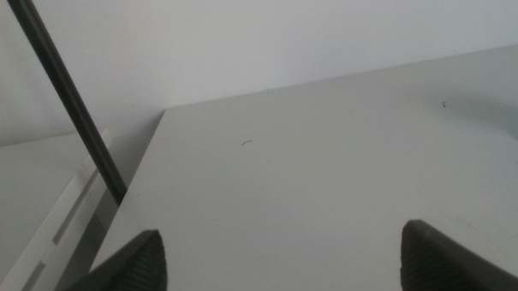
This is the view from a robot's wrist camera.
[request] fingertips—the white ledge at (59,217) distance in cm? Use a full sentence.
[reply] From the end effector fingertips to the white ledge at (59,217) it is 44.3 cm.
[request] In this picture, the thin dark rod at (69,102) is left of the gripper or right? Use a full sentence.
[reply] Horizontally, the thin dark rod at (69,102) is offset from the gripper to the left.
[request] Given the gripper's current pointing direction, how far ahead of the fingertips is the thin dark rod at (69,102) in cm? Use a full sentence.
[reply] Along the gripper's pointing direction, the thin dark rod at (69,102) lies ahead of the fingertips by 30.3 cm.
